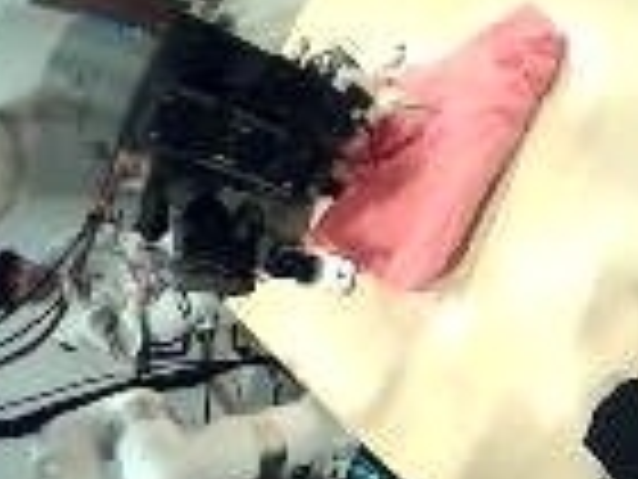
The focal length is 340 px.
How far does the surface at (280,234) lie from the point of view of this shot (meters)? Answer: 0.280
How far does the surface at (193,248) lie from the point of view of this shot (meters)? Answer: 0.245
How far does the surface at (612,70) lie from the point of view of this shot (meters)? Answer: 0.250
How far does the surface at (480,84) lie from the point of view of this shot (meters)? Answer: 0.319
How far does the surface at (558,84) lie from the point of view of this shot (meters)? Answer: 0.291
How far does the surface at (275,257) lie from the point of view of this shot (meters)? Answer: 0.261
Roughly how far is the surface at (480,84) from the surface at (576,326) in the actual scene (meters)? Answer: 0.252
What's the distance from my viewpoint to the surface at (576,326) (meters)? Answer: 0.238
